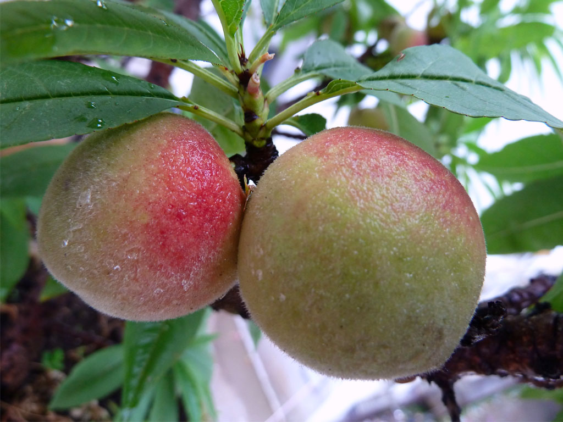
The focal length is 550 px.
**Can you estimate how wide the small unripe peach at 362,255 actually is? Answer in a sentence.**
The real width of the small unripe peach at 362,255 is roughly 0.047 meters.

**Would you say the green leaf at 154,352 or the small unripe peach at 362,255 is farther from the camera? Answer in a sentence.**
When the green leaf at 154,352 and the small unripe peach at 362,255 are compared by camera distance, the farther is the green leaf.

